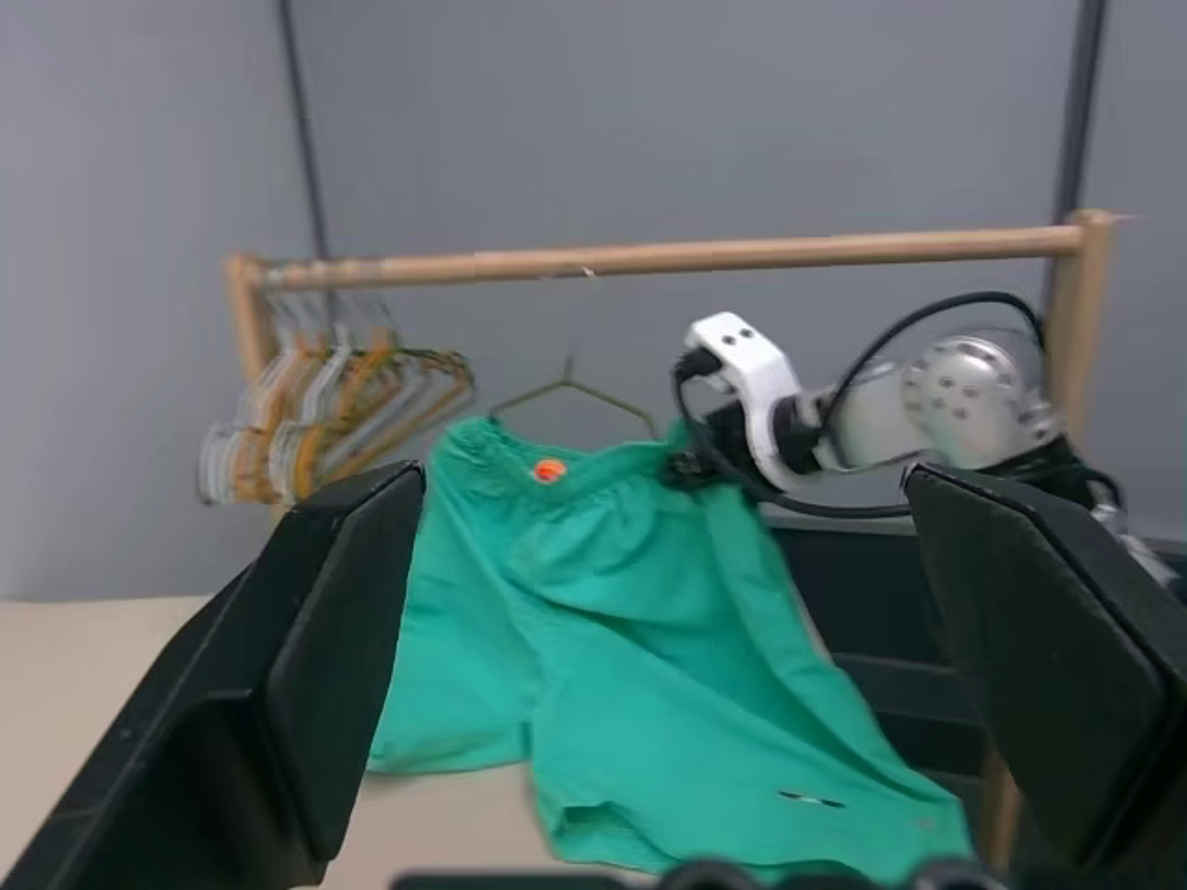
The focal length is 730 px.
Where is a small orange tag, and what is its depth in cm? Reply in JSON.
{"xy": [549, 468], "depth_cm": 57.0}
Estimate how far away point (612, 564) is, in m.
0.546
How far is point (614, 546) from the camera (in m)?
0.545
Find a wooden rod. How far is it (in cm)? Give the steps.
Position in the image: (1048, 240)
Opposite edges: (265, 277), (1081, 239)
Size in pixels = sqrt((1081 - 265)^2 + (277 - 239)^2) = 817 px
Real size ≈ 70.8 cm
Distance = focal length * real size / size in pixels = 730 * 70.8 / 817 = 63.3 cm
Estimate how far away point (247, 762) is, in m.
0.062
